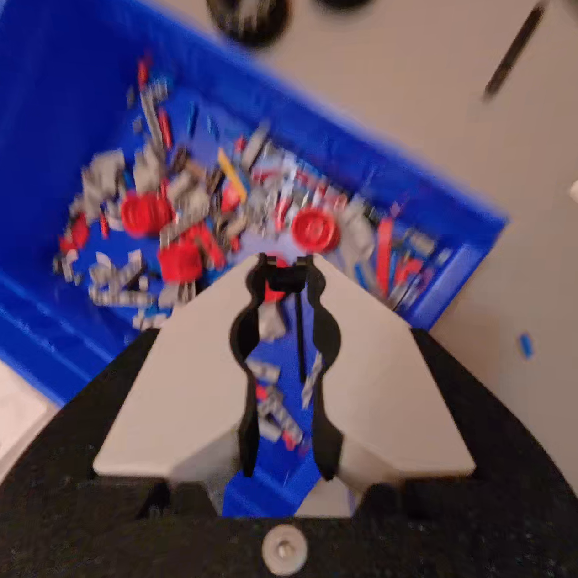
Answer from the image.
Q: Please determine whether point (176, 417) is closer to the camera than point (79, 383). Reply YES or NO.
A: YES
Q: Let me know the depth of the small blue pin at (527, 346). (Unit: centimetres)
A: 24.8 centimeters
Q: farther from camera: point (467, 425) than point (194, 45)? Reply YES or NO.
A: NO
